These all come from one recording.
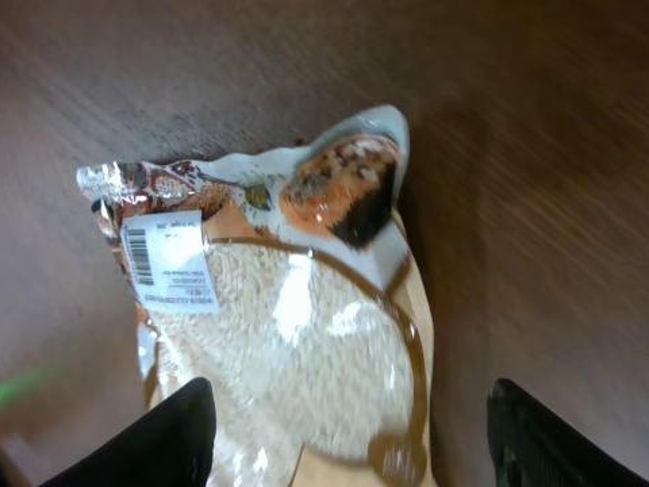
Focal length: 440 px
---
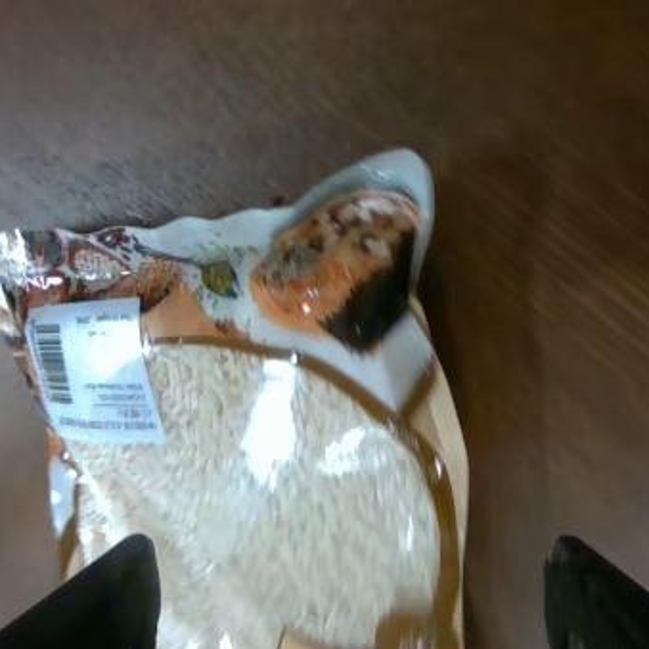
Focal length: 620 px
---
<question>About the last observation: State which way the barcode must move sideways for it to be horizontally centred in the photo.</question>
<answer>right</answer>
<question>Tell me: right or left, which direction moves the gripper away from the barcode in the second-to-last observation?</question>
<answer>right</answer>
